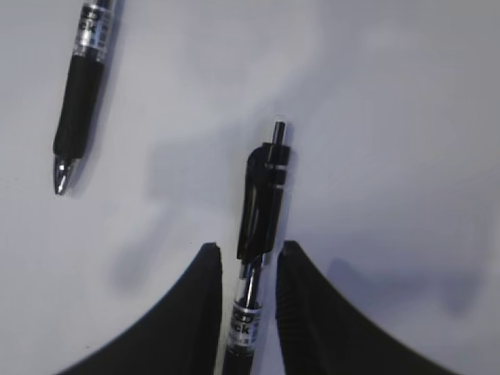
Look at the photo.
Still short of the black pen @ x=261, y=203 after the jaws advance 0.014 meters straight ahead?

yes

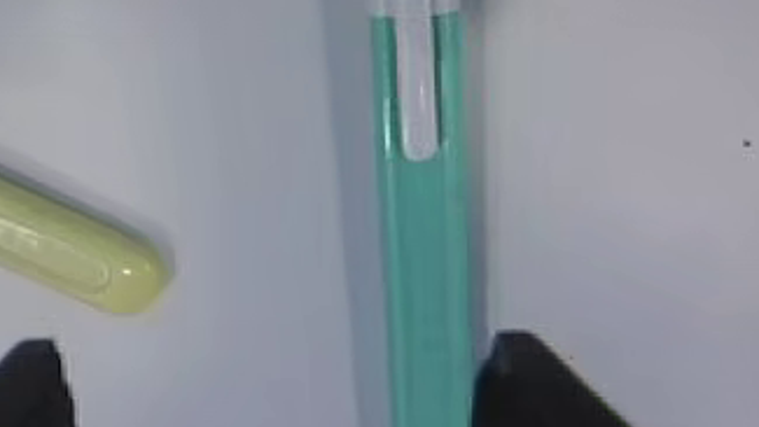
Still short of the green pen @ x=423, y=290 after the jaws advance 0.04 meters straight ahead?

yes

